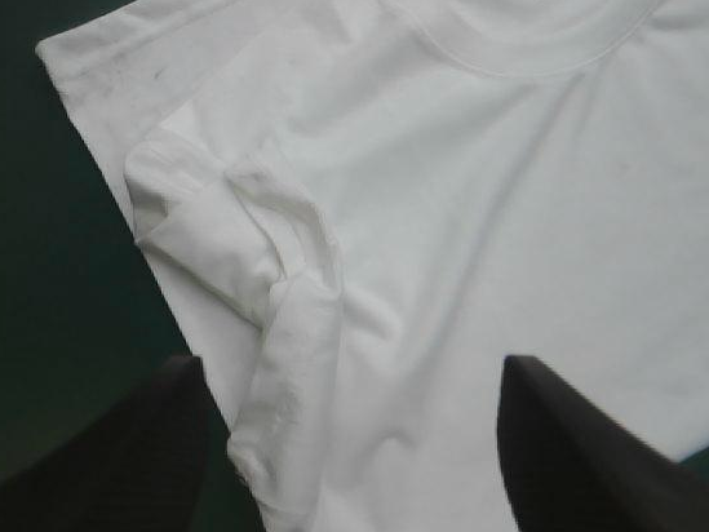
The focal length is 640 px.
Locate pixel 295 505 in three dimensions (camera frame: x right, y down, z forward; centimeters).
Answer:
(-2.7, 10.7, 29.3)

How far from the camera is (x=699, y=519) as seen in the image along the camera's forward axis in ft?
0.229

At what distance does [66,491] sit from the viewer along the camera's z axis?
0.075 meters

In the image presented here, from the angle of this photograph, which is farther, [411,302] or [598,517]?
[411,302]

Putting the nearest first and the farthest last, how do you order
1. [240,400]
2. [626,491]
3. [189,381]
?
[626,491]
[189,381]
[240,400]

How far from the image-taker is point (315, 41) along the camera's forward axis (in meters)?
0.334

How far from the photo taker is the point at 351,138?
33.1 centimetres

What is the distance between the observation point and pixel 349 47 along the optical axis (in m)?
0.335

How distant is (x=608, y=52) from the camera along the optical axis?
34.3 centimetres

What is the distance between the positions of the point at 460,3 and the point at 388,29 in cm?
4.2

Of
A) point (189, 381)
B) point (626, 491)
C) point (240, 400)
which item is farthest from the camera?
point (240, 400)

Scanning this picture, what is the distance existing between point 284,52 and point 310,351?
0.520ft

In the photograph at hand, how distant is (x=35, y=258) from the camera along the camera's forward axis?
0.319m

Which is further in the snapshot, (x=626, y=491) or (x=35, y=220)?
(x=35, y=220)

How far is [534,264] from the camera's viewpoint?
0.334m

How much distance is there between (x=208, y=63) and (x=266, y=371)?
16.2 centimetres

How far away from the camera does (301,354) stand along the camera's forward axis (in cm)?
29.2

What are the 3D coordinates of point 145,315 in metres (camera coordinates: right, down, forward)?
(-0.104, 0.025, 0.320)

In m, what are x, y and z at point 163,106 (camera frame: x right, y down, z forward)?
(-0.099, -0.083, 0.327)

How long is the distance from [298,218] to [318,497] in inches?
5.30

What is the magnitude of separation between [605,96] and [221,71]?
0.205m

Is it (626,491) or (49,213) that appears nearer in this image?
(626,491)

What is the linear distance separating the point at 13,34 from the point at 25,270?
12.2cm
